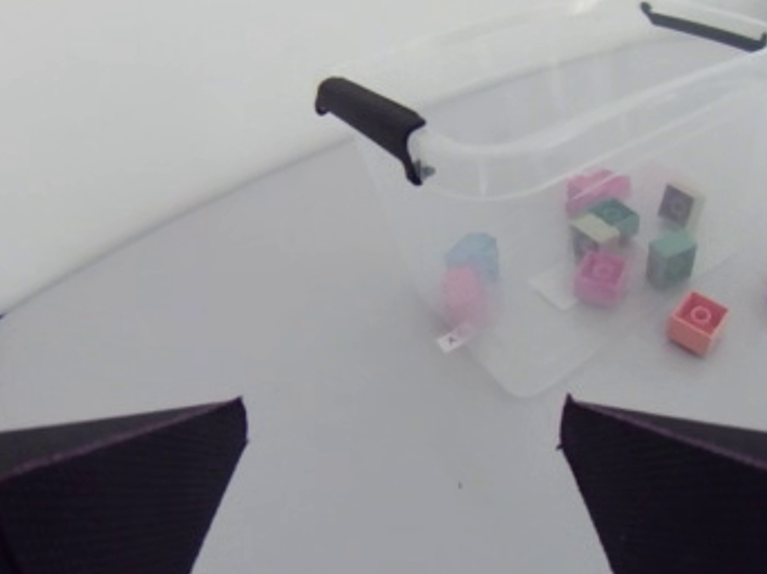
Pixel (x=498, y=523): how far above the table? ~0.0 in
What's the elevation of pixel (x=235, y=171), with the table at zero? ~0.8 in
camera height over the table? ~10.1 in
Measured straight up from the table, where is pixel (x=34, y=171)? ~5.6 in
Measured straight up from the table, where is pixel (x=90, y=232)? ~1.4 in
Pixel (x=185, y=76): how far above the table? ~6.3 in
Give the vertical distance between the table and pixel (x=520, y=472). ~0.0 in
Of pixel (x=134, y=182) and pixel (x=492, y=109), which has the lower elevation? pixel (x=134, y=182)
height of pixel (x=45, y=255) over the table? ~1.6 in
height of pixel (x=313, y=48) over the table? ~5.2 in
